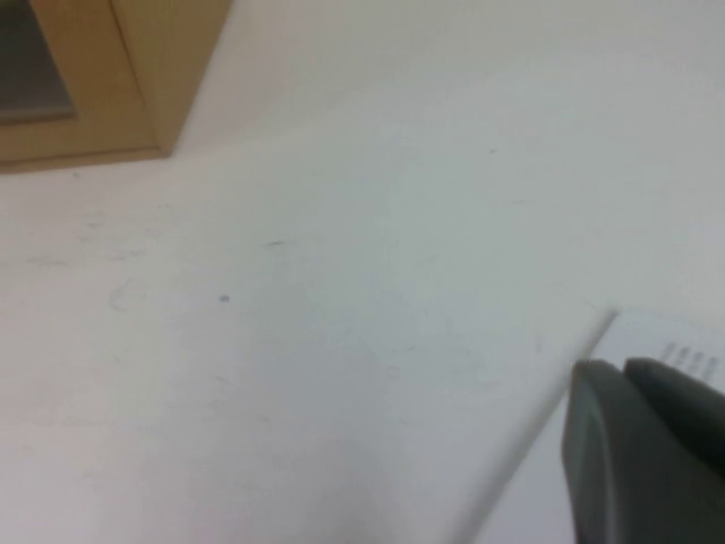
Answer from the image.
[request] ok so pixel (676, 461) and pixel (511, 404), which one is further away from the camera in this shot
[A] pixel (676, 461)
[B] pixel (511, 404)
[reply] [B] pixel (511, 404)
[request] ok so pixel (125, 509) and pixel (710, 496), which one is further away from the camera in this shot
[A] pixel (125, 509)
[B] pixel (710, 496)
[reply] [A] pixel (125, 509)
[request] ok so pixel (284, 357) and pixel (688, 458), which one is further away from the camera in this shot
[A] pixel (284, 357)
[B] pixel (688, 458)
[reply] [A] pixel (284, 357)
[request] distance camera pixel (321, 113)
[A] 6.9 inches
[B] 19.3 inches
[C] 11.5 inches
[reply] [B] 19.3 inches
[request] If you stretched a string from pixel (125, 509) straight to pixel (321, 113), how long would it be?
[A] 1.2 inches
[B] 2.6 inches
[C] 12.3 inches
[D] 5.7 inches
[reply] [C] 12.3 inches
